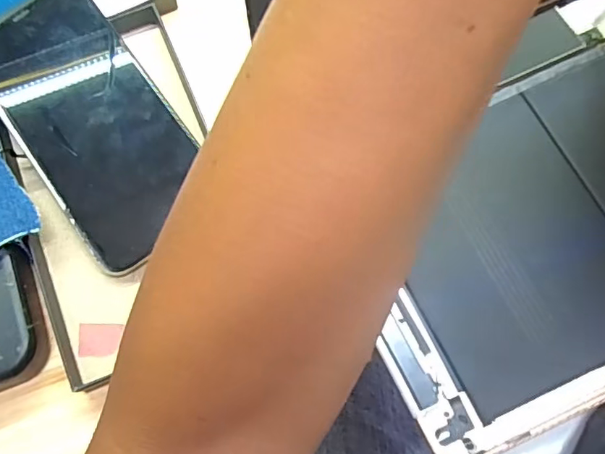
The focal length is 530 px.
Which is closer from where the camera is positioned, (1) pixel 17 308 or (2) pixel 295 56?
(2) pixel 295 56

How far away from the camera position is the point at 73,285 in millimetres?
248

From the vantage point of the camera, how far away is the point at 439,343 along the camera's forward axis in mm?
241

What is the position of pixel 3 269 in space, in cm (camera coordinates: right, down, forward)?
(-13.5, 1.9, 22.5)

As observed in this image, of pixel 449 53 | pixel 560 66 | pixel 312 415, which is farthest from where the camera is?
pixel 560 66

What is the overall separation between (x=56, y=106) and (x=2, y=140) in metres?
0.033

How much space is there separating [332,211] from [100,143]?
0.538 feet

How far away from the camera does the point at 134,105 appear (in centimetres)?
24.8

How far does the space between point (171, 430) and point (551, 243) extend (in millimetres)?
191

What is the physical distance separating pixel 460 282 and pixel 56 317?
0.185m

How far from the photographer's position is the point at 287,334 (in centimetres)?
13.9

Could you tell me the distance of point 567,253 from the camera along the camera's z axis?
0.837ft

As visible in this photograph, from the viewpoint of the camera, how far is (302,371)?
15.3cm

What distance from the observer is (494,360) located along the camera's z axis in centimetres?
24.1

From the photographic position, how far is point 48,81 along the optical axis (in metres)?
0.245

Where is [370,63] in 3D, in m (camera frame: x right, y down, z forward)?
(0.014, -0.034, 0.114)

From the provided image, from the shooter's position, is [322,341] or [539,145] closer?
[322,341]

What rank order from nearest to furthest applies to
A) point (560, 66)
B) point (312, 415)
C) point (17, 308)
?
point (312, 415)
point (17, 308)
point (560, 66)

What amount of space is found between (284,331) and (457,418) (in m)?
0.126

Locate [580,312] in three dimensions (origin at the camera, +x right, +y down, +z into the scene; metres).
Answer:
(0.119, 0.037, 0.247)

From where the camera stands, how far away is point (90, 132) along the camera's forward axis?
0.807ft

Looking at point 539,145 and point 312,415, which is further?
point 539,145

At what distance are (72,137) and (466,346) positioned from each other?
20.5 cm
